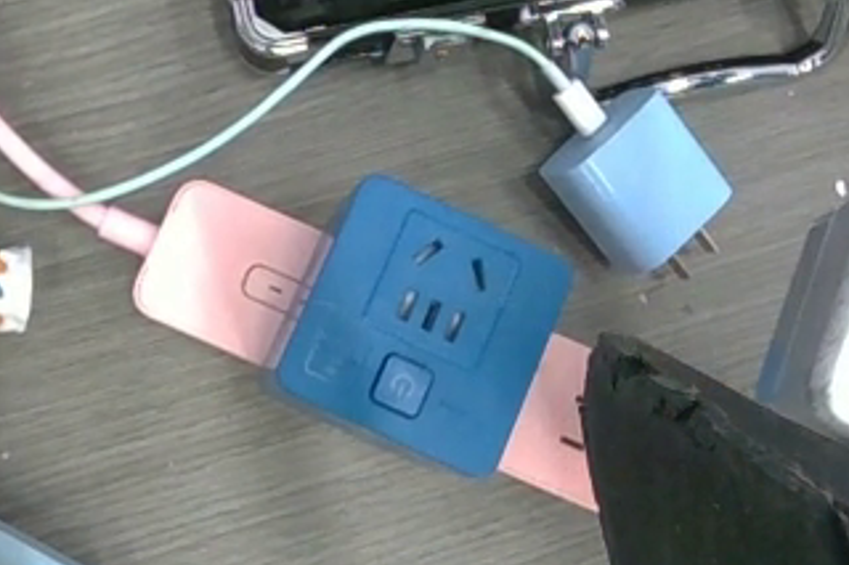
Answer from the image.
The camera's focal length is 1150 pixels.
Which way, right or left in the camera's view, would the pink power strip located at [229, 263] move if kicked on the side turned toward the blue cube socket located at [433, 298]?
left
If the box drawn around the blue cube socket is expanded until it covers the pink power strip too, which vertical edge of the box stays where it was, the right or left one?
right
